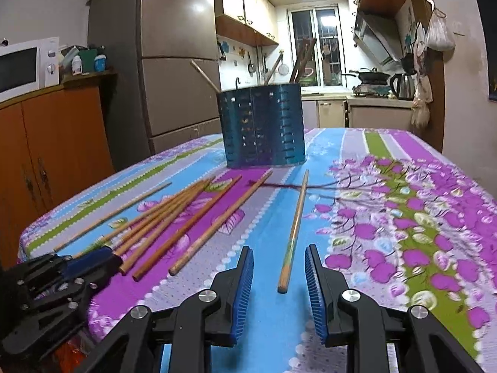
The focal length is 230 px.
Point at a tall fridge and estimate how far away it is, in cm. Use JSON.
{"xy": [158, 48], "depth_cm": 77.3}
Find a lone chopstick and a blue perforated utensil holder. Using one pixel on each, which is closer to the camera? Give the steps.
Lone chopstick: pixel (296, 221), depth ≈ 22.0 cm
Blue perforated utensil holder: pixel (264, 127), depth ≈ 37.2 cm
Comparison: 22.0 < 37.2
Closer: lone chopstick
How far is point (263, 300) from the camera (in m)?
0.14
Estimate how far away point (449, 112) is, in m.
1.01
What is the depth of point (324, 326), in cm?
6.3
